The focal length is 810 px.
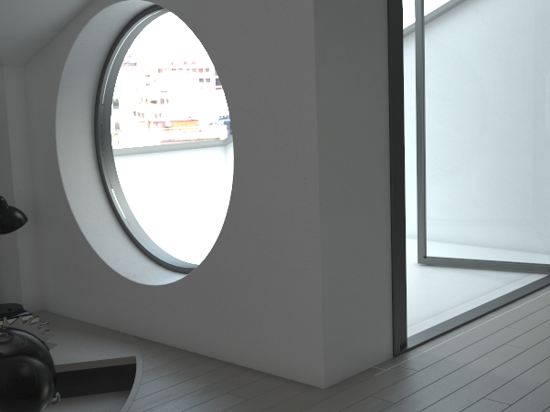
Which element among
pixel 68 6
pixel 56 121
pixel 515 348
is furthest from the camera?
pixel 56 121

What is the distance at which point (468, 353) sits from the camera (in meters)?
3.90

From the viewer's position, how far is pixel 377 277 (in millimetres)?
3769

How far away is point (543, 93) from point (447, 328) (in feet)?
76.8

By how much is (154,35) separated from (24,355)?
29694 millimetres

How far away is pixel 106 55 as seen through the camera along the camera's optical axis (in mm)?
4723

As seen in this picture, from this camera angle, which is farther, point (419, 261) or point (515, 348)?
point (419, 261)

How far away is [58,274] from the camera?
490cm

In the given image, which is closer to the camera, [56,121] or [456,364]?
[456,364]

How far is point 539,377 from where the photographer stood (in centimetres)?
354

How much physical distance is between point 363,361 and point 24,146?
2.47 metres

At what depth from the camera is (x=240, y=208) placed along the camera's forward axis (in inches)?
148

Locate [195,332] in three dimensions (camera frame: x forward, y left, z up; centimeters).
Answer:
(409, 39, -63)

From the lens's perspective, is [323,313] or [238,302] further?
[238,302]

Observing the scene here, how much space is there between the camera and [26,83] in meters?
4.87

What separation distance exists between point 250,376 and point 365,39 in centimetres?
161

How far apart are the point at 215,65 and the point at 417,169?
2.44m

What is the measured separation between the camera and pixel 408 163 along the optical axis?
22.5ft

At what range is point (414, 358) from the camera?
387cm

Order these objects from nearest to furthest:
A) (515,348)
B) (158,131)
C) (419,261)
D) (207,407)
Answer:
1. (207,407)
2. (515,348)
3. (419,261)
4. (158,131)

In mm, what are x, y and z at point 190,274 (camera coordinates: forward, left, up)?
(4058, 418, -340)

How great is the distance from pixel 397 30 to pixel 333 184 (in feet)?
2.82

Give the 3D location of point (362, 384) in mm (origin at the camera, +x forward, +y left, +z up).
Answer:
(3570, -387, -788)
